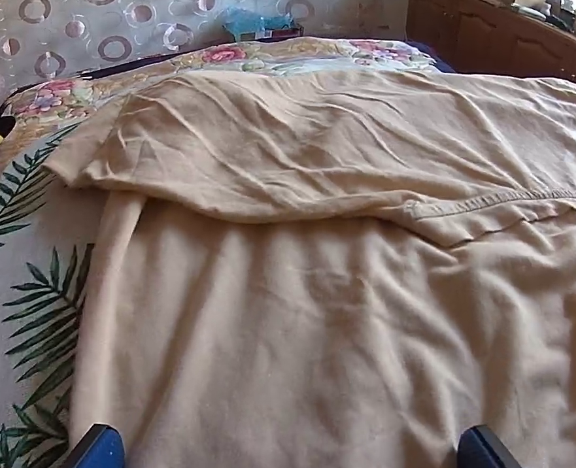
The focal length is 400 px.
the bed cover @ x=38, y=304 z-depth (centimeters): 13.9
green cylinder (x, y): no green cylinder in view
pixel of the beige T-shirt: x=333, y=304
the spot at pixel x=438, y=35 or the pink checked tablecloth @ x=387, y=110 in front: pink checked tablecloth not visible
